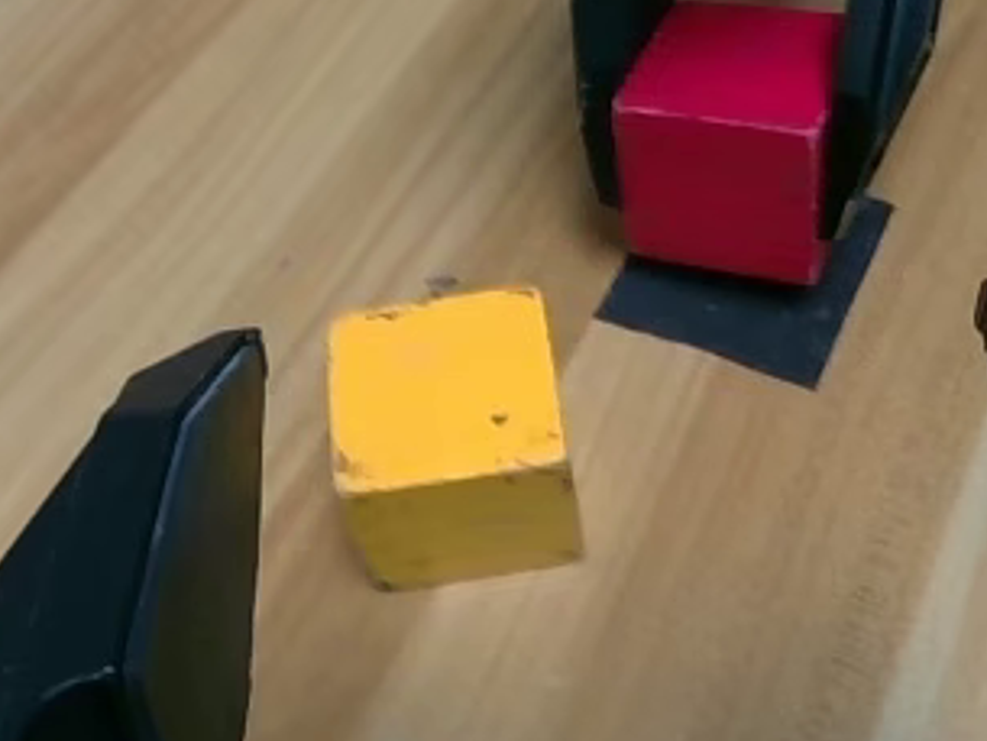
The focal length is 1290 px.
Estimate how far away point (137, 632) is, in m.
0.08
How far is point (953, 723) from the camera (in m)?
0.21
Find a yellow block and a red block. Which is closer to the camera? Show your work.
Yellow block: pixel (451, 461), depth: about 21.8 cm
Red block: pixel (723, 98), depth: about 24.4 cm
Depths: 21.8 < 24.4
Closer: yellow block
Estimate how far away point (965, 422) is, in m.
0.25
